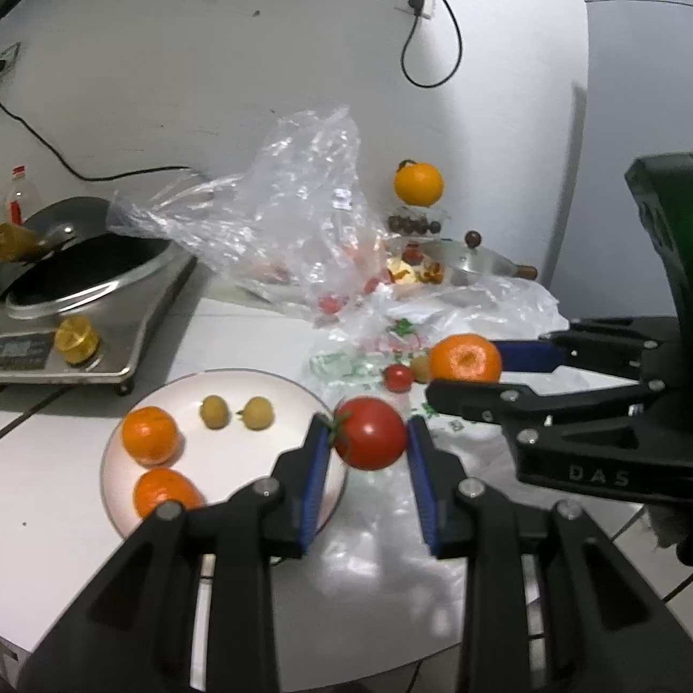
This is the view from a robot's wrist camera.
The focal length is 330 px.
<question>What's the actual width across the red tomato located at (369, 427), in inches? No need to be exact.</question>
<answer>The red tomato located at (369, 427): about 1 in.</answer>
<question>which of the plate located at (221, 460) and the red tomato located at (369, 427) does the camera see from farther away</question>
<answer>The plate is further.</answer>
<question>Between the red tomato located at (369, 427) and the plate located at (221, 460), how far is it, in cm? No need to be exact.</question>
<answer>~16 cm</answer>
